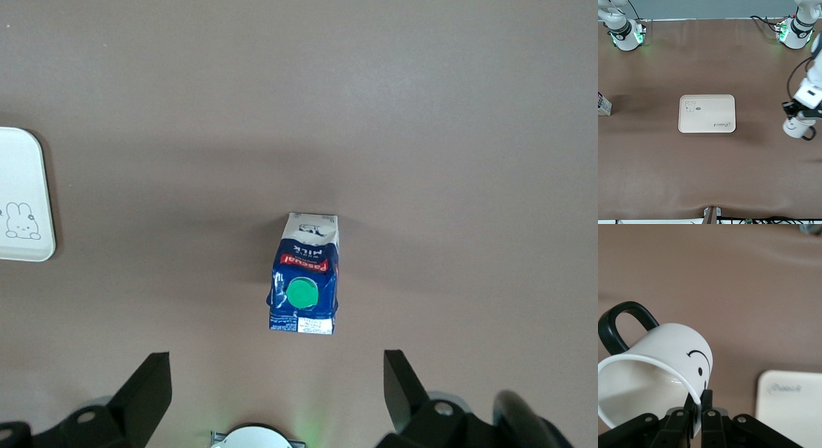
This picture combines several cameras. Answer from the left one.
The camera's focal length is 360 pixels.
Along the tool axis, the milk at (x=304, y=276) sits beyond the tool tip by 224 millimeters.
